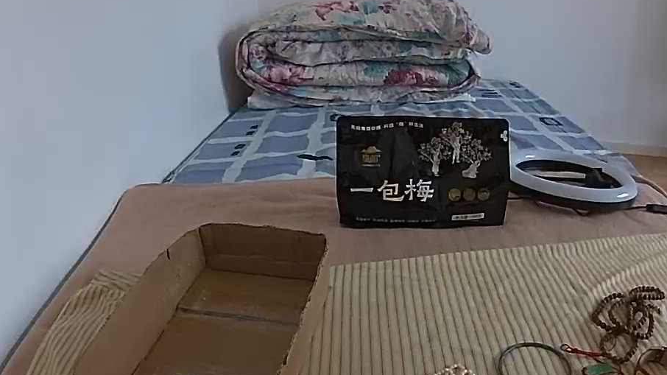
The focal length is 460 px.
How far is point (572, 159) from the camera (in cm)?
83.2
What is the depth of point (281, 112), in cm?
124.2
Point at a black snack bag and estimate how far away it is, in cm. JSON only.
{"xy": [406, 169], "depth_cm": 60.0}
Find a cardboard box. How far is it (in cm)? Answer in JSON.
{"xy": [226, 309], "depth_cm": 45.3}
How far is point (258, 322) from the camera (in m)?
0.443
